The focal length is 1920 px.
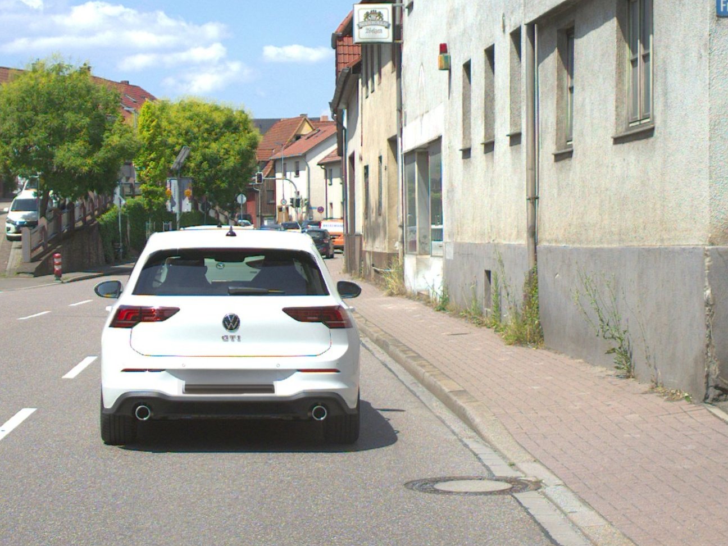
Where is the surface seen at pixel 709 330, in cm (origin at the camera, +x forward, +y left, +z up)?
(1364, -243, -40)

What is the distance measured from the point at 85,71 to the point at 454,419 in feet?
174

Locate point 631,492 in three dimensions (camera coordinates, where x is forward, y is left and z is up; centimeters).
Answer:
(1066, -147, -120)

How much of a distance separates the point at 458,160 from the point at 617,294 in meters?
12.4

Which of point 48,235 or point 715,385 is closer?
point 715,385

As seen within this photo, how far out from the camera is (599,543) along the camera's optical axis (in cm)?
919

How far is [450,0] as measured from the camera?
99.8ft

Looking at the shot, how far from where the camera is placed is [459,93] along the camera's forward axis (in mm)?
29046

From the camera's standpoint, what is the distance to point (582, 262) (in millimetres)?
18216

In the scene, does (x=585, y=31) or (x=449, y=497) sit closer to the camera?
(x=449, y=497)

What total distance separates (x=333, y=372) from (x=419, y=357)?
320 inches

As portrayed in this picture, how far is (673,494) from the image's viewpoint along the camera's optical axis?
413 inches

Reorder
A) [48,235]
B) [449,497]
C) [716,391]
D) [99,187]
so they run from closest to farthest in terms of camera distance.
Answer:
[449,497], [716,391], [48,235], [99,187]

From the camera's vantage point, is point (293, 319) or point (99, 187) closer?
point (293, 319)

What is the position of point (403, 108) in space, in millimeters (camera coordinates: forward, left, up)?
(38870, -793, 3299)

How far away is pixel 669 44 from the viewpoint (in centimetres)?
1517

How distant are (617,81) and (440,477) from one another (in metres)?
6.33

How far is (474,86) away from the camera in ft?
90.0

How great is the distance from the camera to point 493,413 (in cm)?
1444

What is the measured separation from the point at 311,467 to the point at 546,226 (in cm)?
856

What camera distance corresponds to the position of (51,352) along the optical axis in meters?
22.1

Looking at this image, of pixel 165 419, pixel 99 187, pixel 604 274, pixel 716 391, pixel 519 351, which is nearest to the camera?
pixel 165 419

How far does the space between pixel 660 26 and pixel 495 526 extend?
7069 mm
